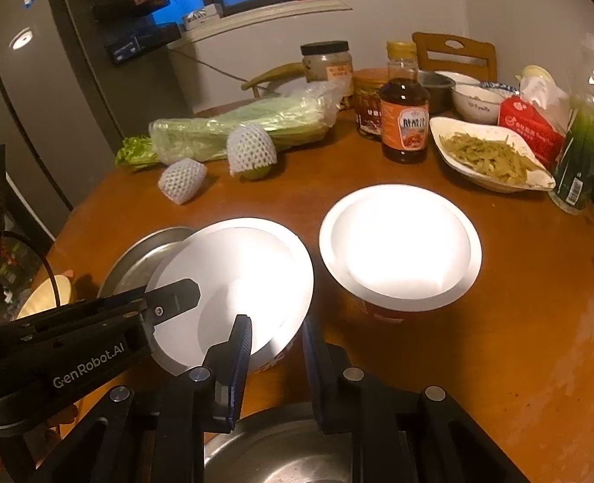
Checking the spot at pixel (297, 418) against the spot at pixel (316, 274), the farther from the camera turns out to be the spot at pixel (316, 274).
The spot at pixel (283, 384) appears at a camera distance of 16 cm.
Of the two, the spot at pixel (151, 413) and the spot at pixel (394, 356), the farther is the spot at pixel (394, 356).
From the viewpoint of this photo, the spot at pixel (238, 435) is 10 cm away.
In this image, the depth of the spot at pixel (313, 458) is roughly 12 cm.
